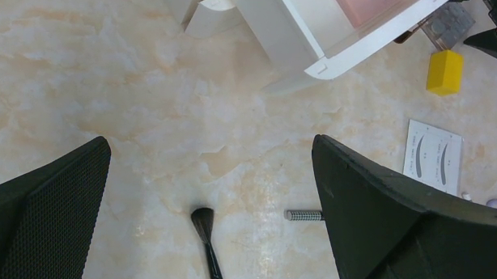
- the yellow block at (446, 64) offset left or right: right by 29.0 centimetres
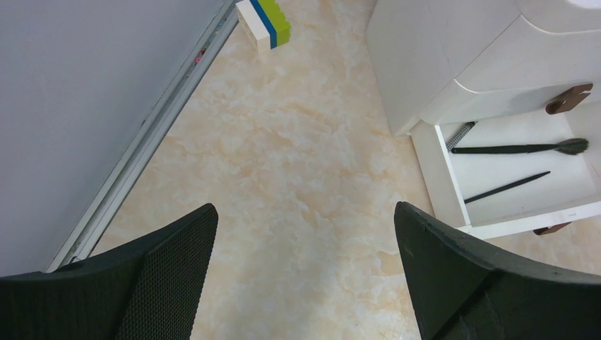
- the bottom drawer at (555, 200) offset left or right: right by 32.8 centimetres
